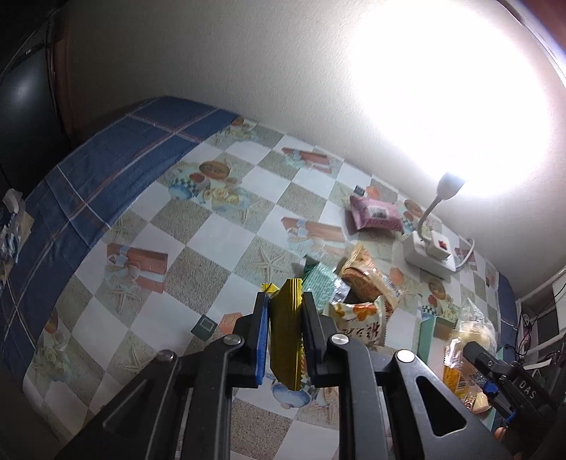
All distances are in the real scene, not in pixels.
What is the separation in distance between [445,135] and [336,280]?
355 mm

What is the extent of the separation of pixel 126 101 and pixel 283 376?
0.872 m

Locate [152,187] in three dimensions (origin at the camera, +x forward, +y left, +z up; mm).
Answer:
(279, 195, 84)

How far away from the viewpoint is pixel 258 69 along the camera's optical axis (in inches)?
13.39

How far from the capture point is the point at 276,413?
17.4 cm

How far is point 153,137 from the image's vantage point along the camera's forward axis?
1.111 ft

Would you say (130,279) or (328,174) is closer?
(130,279)

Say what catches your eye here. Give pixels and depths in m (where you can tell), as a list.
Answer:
- white-and-orange packet (361, 318): 0.215 m
- pink packet (377, 212): 0.309 m
- clear-wrapped brown biscuit (368, 280)
- green patterned packet (320, 283): 0.234 m
- tabletop (198, 226): 0.265 m
- yellow snack packet (287, 333): 0.101 m

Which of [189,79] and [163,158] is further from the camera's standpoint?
[189,79]

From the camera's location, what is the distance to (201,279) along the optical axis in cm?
23.2

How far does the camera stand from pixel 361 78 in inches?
11.36

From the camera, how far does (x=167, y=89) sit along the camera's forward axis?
0.427 meters

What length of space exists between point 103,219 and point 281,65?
1.360 feet

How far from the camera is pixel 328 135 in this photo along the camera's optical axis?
40.2cm

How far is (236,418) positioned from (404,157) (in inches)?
19.68

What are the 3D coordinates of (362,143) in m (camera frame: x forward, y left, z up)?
(0.386, -0.162, 0.203)

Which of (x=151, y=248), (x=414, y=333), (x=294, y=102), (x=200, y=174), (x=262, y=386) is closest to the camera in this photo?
(x=262, y=386)

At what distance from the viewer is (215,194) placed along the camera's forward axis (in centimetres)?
29.9
